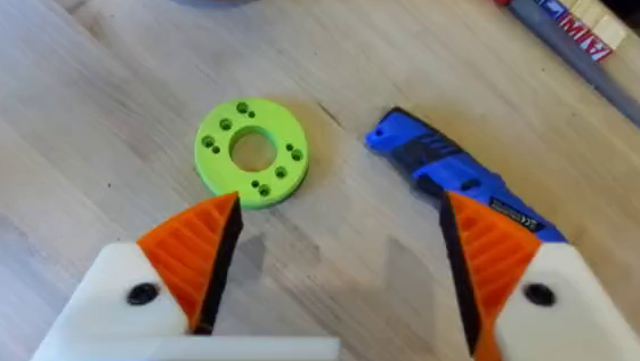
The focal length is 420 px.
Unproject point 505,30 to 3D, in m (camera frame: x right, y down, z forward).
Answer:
(0.189, -0.153, 0.419)

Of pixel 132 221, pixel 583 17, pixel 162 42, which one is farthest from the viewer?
pixel 583 17

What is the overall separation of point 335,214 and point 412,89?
0.139m

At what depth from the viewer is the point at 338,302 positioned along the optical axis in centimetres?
33.1

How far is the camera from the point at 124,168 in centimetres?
32.7

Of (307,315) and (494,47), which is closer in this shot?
(307,315)

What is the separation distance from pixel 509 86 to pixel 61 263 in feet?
1.357

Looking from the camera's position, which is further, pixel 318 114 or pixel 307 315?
pixel 318 114

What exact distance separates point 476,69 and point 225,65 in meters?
0.237

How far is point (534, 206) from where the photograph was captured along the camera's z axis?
379mm

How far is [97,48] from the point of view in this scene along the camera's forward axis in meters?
0.345

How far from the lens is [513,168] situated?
0.384 m

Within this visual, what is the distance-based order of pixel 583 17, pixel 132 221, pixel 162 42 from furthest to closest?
1. pixel 583 17
2. pixel 162 42
3. pixel 132 221

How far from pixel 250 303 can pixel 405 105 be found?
0.217 metres

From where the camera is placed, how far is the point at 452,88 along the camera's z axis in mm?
393

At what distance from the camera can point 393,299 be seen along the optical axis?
1.110 ft

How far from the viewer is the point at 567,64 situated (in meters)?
0.422

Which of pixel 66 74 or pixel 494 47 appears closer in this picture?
pixel 66 74

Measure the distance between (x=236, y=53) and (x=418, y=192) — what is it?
0.652ft

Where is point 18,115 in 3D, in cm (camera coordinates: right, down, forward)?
(-22.8, -4.9, 32.3)

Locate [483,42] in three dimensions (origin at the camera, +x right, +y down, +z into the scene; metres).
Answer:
(0.162, -0.137, 0.410)

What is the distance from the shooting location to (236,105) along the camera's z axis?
13.16 inches

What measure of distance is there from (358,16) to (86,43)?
0.235 meters
